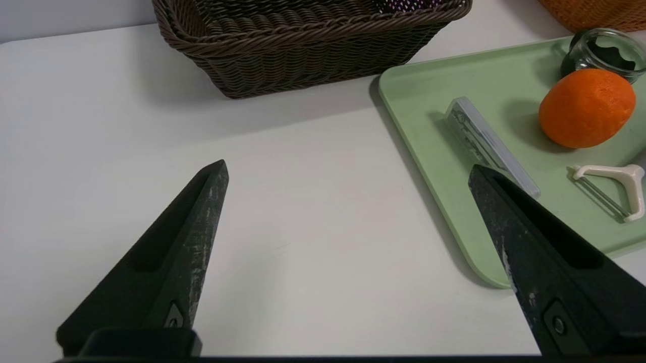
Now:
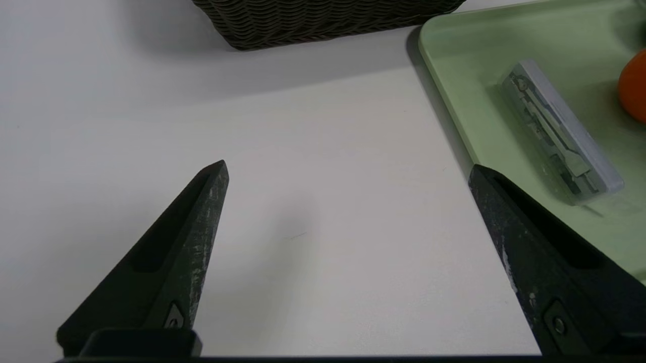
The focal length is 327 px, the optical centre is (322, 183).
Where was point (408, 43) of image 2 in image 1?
[370, 89]
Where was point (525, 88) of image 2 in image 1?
[463, 121]
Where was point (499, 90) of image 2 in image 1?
[446, 123]
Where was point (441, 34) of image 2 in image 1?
[397, 80]
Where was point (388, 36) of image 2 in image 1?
[354, 84]
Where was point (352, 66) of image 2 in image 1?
[325, 109]
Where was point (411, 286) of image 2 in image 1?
[377, 283]
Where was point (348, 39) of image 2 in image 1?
[321, 87]
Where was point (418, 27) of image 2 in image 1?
[377, 76]
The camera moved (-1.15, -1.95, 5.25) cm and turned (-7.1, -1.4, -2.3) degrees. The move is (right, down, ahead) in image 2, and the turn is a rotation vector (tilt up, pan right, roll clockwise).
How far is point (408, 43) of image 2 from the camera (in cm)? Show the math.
In image 1: (370, 89)
Lens distortion: small
Without the rotation = (370, 89) rotated by (7.1, 1.4, 2.3) degrees = (385, 45)
Parallax in x = 385 - 408 = -23 px
Pixels from centre = 385 - 322 = 63 px
Depth = (focal length · move right - pixels from centre · move ahead) / parallax = (327 · (-1.15) - 63 · 5.25) / (-23) = (-376.05 - 330.75) / (-23) = -706.8 / (-23) = 30.7 cm
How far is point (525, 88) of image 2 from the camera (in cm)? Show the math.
In image 1: (463, 121)
Lens distortion: small
Without the rotation = (463, 121) rotated by (7.1, 1.4, 2.3) degrees = (480, 83)
Parallax in x = 480 - 525 = -45 px
Pixels from centre = 480 - 322 = 158 px
Depth = (focal length · move right - pixels from centre · move ahead) / parallax = (327 · (-1.15) - 158 · 5.25) / (-45) = (-376.05 - 829.5) / (-45) = -1205.55 / (-45) = 26.8 cm
